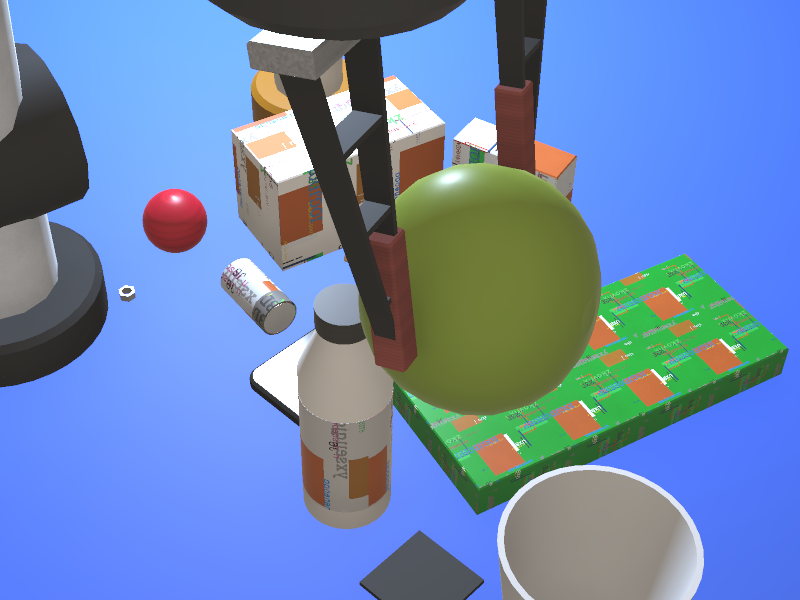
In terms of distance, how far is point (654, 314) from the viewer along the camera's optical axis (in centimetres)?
83.3

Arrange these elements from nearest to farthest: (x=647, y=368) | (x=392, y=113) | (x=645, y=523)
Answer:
(x=645, y=523), (x=647, y=368), (x=392, y=113)

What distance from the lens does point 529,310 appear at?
1.050 feet

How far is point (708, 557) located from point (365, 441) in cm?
20.1

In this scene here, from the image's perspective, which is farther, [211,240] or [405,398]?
[211,240]

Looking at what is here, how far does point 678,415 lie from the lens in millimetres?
794

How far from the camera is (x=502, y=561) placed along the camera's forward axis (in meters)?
0.589

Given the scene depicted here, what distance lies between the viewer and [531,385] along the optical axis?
0.332 m

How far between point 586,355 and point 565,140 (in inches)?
9.75

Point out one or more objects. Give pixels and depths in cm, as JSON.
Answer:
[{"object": "tile", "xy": [421, 574], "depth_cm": 71.4}, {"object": "bottle", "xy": [344, 416], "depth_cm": 67.4}]

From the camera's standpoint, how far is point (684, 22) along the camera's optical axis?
112.3 centimetres

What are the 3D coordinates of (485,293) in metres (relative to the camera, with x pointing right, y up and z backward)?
(0.020, 0.002, -0.318)

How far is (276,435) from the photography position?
787mm

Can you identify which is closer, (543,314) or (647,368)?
(543,314)

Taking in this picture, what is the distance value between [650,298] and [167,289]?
0.311 m

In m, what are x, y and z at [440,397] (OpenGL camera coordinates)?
(0.010, -0.024, -0.336)

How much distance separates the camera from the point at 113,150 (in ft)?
3.223

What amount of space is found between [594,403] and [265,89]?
14.30 inches
